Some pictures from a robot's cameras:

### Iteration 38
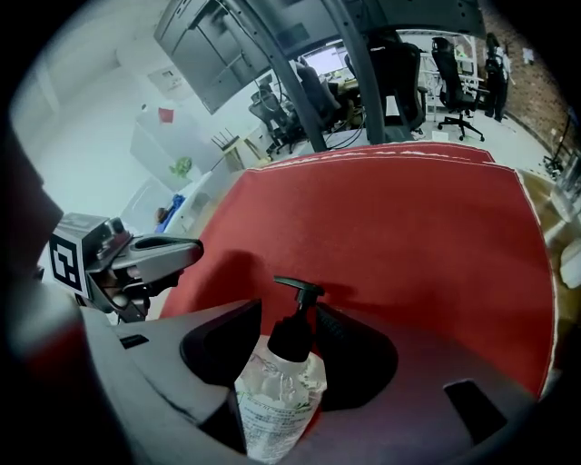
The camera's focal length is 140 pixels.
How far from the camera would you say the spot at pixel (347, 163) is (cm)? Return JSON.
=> {"answer_cm": 22.2}

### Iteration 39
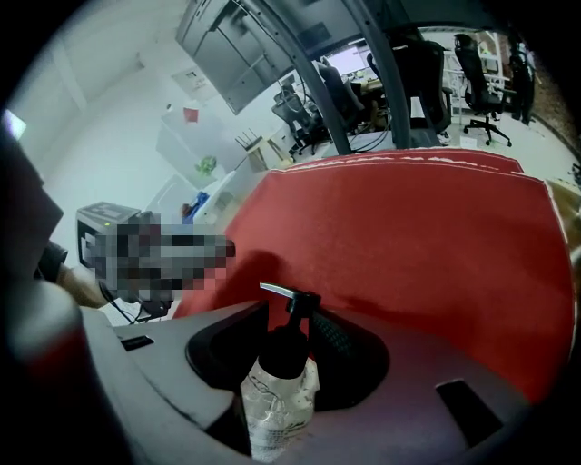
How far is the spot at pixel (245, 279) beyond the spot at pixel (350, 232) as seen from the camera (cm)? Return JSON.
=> {"answer_cm": 5.4}
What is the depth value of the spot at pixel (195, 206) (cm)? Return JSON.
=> {"answer_cm": 74.4}
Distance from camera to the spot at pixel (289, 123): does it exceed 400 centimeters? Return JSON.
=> {"answer": false}
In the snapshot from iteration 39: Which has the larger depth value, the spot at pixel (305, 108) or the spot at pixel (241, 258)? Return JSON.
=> {"answer": "spot at pixel (305, 108)"}
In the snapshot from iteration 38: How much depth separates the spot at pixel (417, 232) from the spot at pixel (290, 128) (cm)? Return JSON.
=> {"answer_cm": 191.7}
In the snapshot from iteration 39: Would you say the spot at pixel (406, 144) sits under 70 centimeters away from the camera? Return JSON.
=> {"answer": true}
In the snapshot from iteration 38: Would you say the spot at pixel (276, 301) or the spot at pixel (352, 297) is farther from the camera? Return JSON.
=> {"answer": "spot at pixel (276, 301)"}
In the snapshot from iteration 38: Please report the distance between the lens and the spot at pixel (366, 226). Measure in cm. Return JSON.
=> {"answer_cm": 15.1}
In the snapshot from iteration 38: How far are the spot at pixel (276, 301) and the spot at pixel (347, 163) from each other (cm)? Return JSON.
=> {"answer_cm": 24.8}
